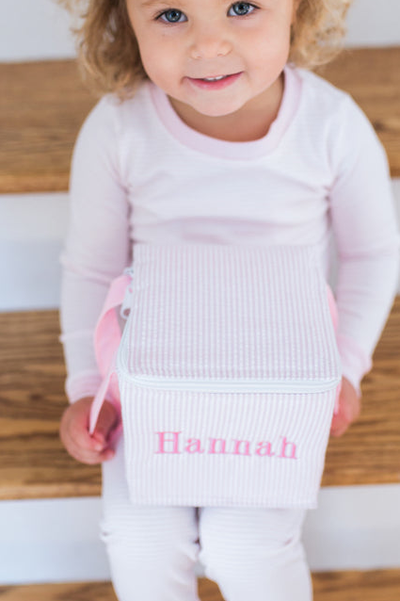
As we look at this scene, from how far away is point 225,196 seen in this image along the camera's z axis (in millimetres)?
888

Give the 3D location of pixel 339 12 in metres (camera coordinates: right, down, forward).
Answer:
(0.15, -0.30, 0.88)

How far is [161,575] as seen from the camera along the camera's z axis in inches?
33.2

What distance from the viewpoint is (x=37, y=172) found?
96cm

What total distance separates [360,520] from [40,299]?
504 millimetres

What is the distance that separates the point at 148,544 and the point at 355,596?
0.35m

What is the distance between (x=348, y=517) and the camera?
101 cm

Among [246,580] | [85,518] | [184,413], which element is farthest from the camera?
[85,518]

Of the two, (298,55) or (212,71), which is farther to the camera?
(298,55)

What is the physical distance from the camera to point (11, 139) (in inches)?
39.7

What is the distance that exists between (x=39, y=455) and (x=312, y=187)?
16.4 inches

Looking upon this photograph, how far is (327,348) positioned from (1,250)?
1.80 ft

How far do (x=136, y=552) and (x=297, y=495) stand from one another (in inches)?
7.2

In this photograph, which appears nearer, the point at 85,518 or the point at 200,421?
the point at 200,421

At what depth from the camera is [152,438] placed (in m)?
0.72

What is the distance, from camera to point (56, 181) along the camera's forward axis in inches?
38.2

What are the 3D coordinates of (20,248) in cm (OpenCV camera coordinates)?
(-23, -7, 109)

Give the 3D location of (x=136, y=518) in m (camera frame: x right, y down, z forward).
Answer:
(-0.06, 0.21, 0.84)

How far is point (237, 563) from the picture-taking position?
83cm

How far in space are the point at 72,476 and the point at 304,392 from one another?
34 cm

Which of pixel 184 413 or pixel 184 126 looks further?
pixel 184 126

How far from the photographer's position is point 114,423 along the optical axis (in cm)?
88

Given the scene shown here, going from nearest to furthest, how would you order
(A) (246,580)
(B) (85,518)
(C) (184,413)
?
(C) (184,413), (A) (246,580), (B) (85,518)
